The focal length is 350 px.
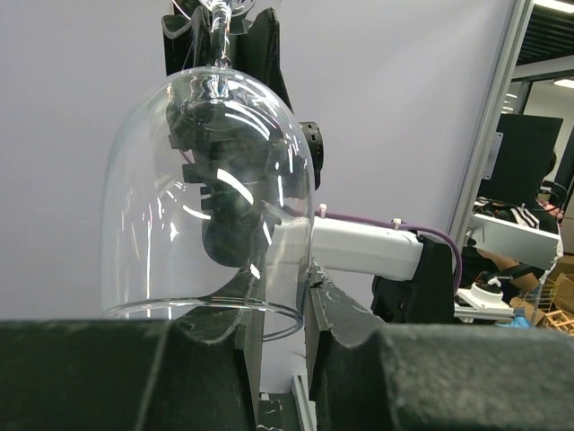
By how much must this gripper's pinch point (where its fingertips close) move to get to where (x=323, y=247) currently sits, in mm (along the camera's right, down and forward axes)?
(40, 12, 233)

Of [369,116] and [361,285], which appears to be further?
[361,285]

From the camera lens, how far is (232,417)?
71 millimetres

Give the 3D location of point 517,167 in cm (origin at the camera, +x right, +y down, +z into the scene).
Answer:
(54.0, -12.1, 81.8)

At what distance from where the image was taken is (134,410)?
0.032 m

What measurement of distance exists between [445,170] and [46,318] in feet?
2.947

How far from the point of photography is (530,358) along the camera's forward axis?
0.031m

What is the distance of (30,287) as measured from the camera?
2.285ft

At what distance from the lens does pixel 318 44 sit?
0.646 metres

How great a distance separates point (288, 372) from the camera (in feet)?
2.751

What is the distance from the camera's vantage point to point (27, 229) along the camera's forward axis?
2.193 ft

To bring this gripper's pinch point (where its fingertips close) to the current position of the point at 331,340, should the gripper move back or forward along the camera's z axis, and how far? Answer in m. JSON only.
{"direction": "back", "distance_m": 0.084}

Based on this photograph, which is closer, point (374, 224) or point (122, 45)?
point (374, 224)

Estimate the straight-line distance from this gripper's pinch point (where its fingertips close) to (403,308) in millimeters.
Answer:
319

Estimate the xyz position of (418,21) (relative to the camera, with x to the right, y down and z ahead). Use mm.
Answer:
(249, -377, 662)

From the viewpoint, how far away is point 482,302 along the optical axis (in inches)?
53.83

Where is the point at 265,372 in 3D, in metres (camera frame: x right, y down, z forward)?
(-0.055, 0.363, 0.825)

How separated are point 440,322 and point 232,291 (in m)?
0.384

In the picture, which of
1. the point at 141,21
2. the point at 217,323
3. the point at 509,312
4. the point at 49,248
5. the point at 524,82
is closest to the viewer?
the point at 217,323

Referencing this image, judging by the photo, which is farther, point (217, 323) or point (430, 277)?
point (430, 277)

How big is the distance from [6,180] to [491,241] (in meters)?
1.206

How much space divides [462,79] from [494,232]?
0.501 m

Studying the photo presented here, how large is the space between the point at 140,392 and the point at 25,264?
0.828 meters

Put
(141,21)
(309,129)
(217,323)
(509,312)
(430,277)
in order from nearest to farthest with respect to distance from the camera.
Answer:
(217,323)
(309,129)
(430,277)
(141,21)
(509,312)

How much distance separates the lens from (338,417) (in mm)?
66

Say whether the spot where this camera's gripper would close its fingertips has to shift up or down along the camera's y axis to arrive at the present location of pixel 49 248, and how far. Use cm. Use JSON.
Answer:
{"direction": "down", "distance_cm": 3.9}

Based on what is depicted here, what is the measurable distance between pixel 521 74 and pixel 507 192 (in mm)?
4543
